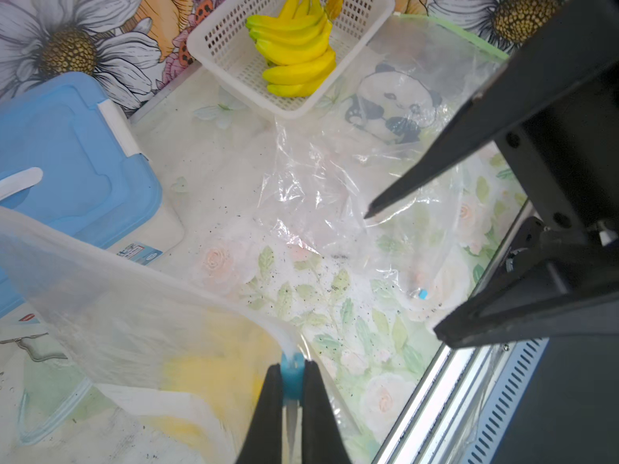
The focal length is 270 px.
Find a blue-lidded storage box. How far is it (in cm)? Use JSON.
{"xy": [52, 144], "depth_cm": 34.1}
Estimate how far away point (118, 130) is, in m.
0.34
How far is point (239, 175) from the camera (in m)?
0.53
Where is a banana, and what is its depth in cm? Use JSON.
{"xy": [300, 73], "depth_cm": 51.8}
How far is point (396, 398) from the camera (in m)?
0.42
